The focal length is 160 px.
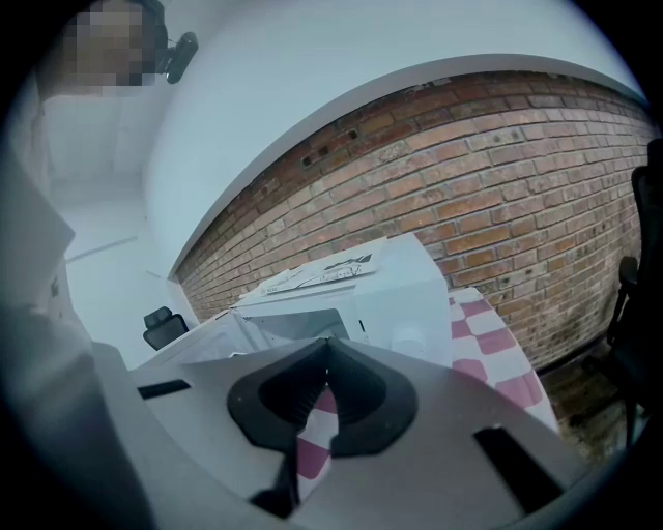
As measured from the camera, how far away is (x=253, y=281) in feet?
2.83

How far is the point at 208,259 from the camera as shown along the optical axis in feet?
3.38

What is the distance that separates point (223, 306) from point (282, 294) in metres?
1.27

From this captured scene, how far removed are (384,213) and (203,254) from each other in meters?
1.32

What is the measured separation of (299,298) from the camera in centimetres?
23.7

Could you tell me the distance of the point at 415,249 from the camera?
227mm

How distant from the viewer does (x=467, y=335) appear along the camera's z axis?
0.28 m

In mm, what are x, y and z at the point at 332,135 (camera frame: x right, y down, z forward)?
(4, -445, 464)

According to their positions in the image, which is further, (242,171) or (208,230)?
(208,230)

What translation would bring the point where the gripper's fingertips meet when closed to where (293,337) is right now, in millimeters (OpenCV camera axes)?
(-116, 199, 373)

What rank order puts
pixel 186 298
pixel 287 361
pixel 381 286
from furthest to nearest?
pixel 186 298 > pixel 381 286 > pixel 287 361

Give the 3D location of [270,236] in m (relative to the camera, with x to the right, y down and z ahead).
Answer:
(-0.282, -0.118, 0.705)

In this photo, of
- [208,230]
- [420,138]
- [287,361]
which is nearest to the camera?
[287,361]

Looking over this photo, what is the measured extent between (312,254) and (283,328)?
312 mm

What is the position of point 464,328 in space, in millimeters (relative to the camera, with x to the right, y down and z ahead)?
(334, 168, 304)

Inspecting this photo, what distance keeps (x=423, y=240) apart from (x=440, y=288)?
0.40 meters

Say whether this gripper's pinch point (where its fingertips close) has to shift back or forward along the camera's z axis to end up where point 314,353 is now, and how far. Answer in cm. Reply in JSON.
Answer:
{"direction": "back", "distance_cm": 1.9}

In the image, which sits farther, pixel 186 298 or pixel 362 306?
pixel 186 298

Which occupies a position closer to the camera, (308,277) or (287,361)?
(287,361)

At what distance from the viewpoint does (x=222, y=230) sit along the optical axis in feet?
2.80

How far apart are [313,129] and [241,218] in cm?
56.7

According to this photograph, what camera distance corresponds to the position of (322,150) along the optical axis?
0.49 metres

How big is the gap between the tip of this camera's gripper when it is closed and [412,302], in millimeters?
93

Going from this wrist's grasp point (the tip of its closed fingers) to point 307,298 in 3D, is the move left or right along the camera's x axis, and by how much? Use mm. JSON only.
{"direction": "left", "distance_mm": 29}

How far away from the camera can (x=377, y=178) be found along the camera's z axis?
46.1 cm

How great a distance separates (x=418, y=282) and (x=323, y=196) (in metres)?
0.50

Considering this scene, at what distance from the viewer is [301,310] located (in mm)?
244
